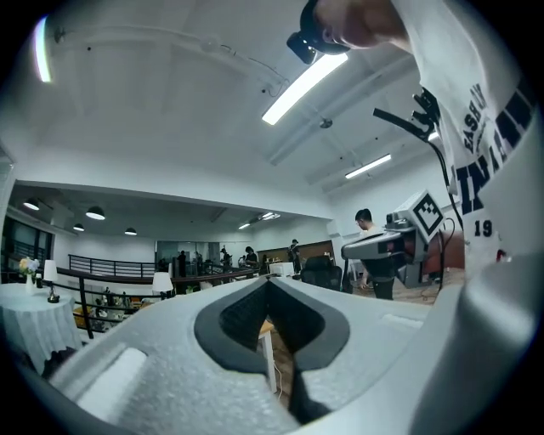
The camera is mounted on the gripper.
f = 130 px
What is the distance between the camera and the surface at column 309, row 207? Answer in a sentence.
The surface at column 309, row 207 lies at roughly 12.3 ft from the camera.
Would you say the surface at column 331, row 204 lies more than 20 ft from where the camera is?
no
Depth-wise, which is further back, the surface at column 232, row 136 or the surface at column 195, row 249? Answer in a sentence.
Between the surface at column 195, row 249 and the surface at column 232, row 136, the one that lies farther from the camera is the surface at column 195, row 249.
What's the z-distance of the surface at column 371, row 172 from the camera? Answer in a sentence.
From the lens, the surface at column 371, row 172 is about 11.2 ft away.
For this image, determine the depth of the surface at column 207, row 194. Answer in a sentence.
The surface at column 207, row 194 sits 6.6 ft from the camera.
